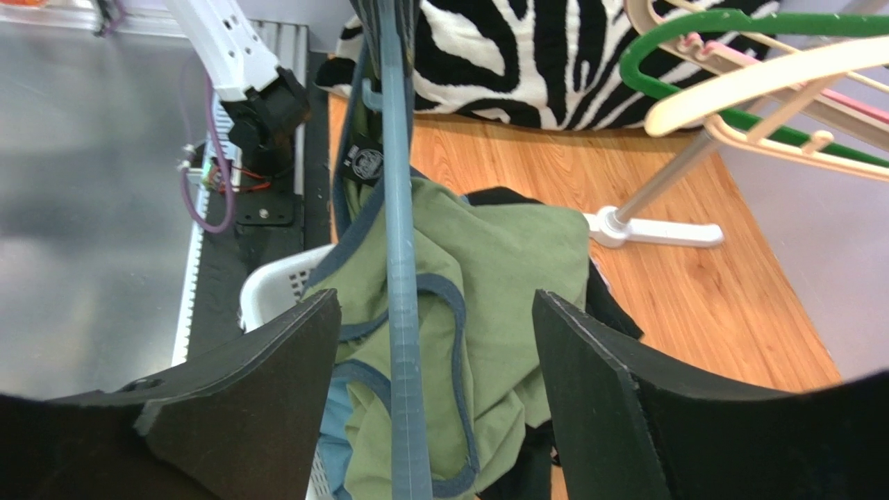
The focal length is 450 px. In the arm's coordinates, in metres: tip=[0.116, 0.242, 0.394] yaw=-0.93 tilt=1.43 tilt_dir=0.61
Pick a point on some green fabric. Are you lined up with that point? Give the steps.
Green fabric: at (508, 251)
Going straight down, the gripper lands at: (374, 424)
Gap right in the image ≈ 0.092 m
Gap up in the image ≈ 0.125 m
Image right, in the arm's axes = (cos(yaw), sin(yaw)) = (cos(-0.93), sin(-0.93)) = (0.598, -0.802)
Image up, in the arm's axes = (-sin(yaw), cos(yaw)) = (0.802, 0.598)
Move = gap right × image right + gap up × image up = 0.092 × (0.598, -0.802) + 0.125 × (0.802, 0.598) = (0.155, 0.001) m
Target = tip + move = (0.116, 0.242) + (0.155, 0.001) = (0.271, 0.243) m
Distance to move = √(0.155² + 0.001²) = 0.155 m
Lined up (within 0.02 m)? 0.155 ≥ 0.02, so no
